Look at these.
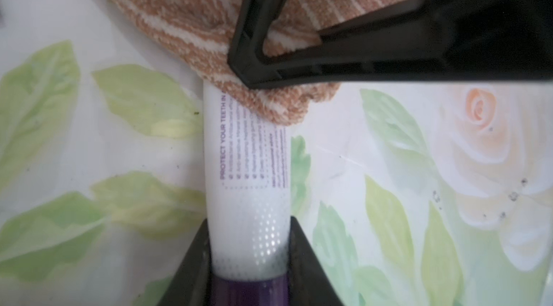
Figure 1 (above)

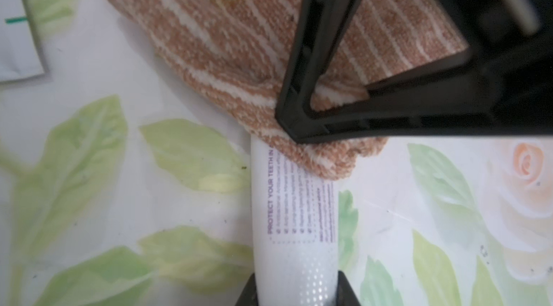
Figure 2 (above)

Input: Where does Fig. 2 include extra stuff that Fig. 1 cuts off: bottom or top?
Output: Top
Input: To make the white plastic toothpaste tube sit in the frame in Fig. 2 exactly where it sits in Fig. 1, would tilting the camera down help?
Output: Yes
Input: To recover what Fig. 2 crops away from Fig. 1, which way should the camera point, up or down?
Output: Down
